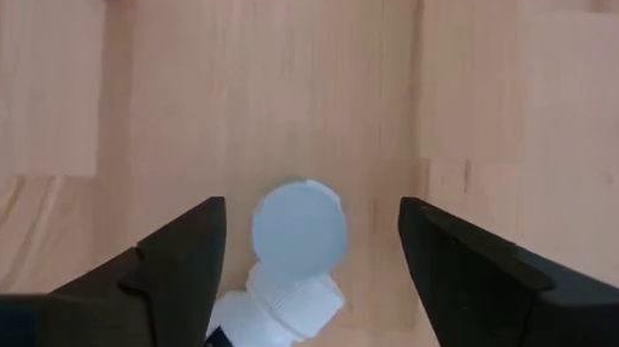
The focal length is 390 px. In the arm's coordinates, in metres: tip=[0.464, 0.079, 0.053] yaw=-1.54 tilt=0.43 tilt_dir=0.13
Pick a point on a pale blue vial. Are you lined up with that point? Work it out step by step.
Pale blue vial: at (298, 228)
Where the gripper would land: (317, 212)
Gap right in the image: about -0.005 m
Gap up in the image: about -0.004 m
Image right, in the arm's axes = (cos(yaw), sin(yaw)) = (cos(-1.54), sin(-1.54)) = (0.031, -1.000)
Image up, in the arm's axes = (-sin(yaw), cos(yaw)) = (1.000, 0.031)
Move = gap right * image right + gap up * image up = -0.005 * (0.031, -1.000) + (-0.004) * (1.000, 0.031) = (-0.004, 0.005) m
Target = tip + move = (0.464, 0.079) + (-0.004, 0.005) = (0.460, 0.084) m
Distance to move = sqrt((-0.004)^2 + 0.005^2) = 0.006 m
Lined up (within 0.02 m)? 0.006 < 0.02, so yes
